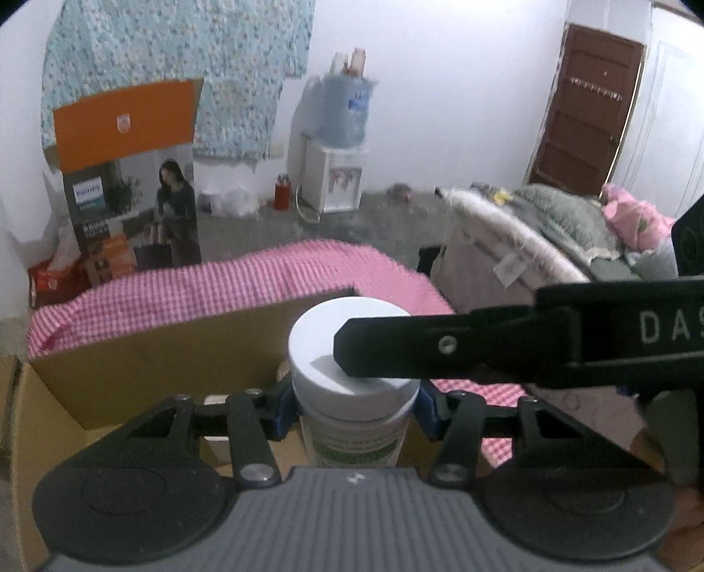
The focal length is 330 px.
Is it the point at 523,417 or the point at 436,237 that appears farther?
the point at 436,237

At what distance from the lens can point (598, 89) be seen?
179.7 centimetres

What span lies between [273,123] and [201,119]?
40.0 centimetres

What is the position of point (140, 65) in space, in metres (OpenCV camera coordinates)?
(-1.018, -1.124, 1.002)

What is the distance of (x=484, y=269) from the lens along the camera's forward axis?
724 millimetres

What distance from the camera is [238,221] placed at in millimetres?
1586

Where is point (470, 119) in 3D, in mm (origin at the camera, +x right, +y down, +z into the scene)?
(877, -1372, 2101)

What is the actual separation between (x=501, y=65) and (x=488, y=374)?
2787 mm

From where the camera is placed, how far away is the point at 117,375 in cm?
22.4

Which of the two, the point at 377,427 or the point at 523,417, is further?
the point at 377,427

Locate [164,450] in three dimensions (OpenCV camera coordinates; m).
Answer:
(-0.045, 0.035, 0.062)

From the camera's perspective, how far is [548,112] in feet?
7.742

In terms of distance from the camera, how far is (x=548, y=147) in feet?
8.218

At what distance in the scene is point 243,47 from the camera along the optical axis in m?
1.208

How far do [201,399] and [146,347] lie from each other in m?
0.088

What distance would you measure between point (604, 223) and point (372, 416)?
3.739ft

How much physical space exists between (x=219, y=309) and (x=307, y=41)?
1.671 meters

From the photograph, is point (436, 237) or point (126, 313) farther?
point (436, 237)

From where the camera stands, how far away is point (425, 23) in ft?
4.808

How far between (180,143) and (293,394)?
103.9 centimetres

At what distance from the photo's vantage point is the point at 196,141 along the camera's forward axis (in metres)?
1.417

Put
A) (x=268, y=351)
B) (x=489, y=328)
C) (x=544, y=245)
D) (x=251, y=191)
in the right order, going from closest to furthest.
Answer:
(x=489, y=328), (x=268, y=351), (x=544, y=245), (x=251, y=191)

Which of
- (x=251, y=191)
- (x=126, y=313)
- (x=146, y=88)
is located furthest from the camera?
(x=251, y=191)
